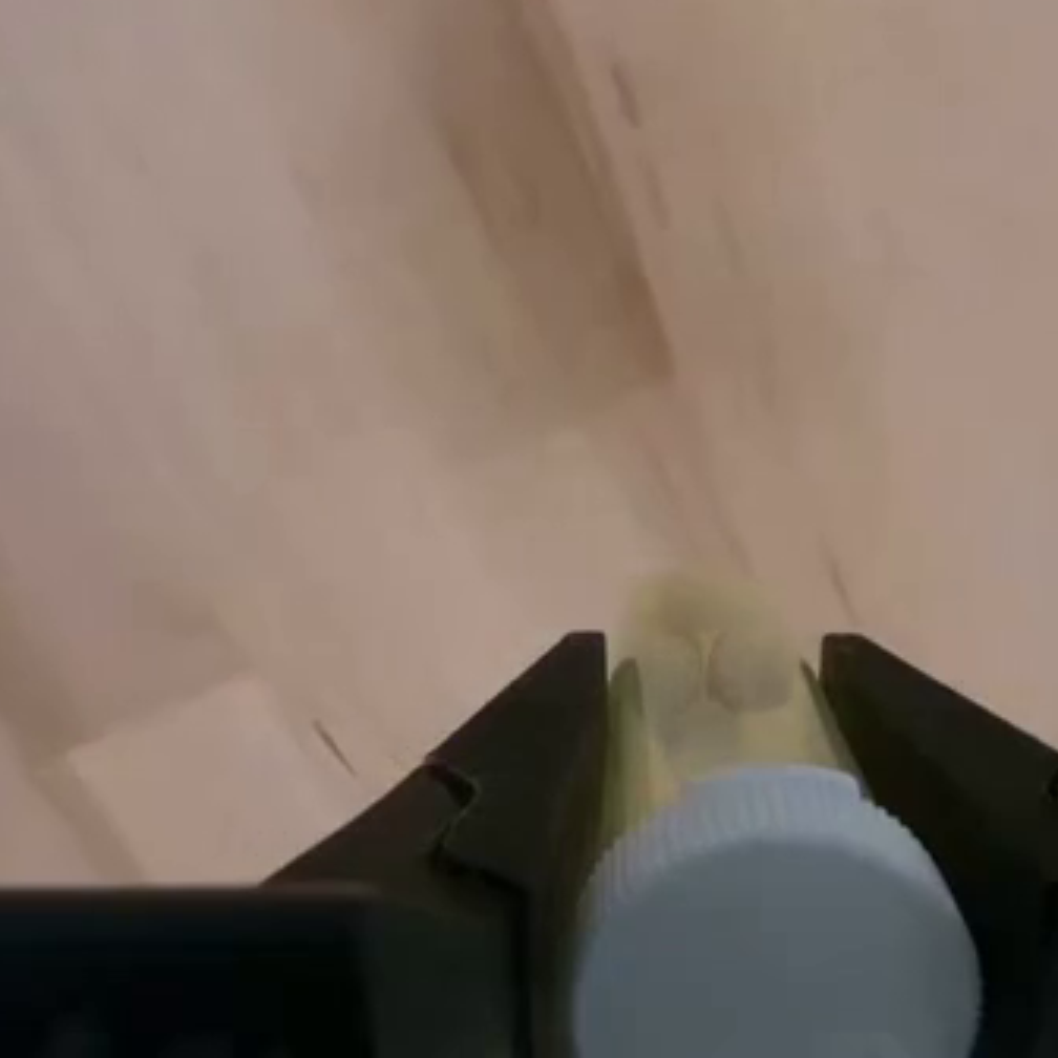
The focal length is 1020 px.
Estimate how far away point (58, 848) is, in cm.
19.5
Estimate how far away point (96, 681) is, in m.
0.186
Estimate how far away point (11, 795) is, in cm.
19.1
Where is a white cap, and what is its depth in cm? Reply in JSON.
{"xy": [773, 927], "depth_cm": 6.1}
